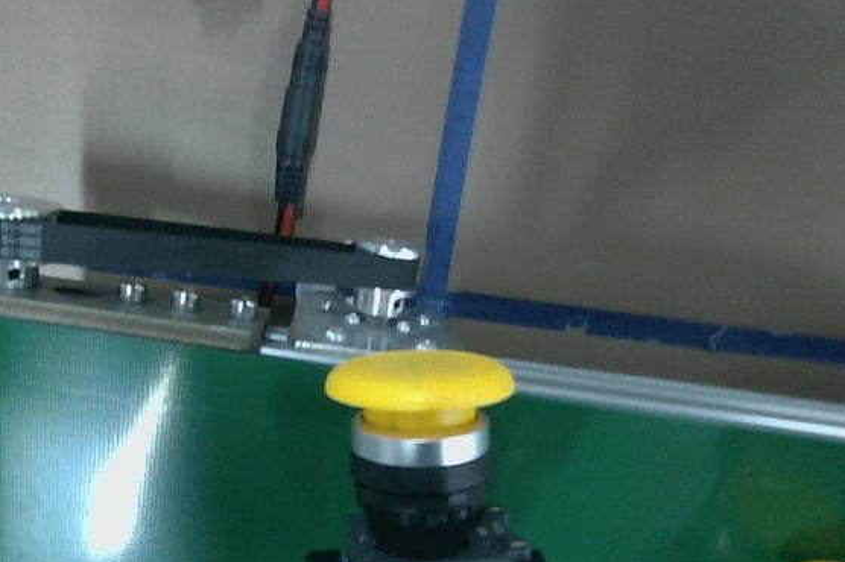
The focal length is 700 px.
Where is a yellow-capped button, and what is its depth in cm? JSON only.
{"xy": [409, 391], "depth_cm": 14.7}
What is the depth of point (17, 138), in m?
0.231
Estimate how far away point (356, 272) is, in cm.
20.0
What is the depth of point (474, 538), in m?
0.153
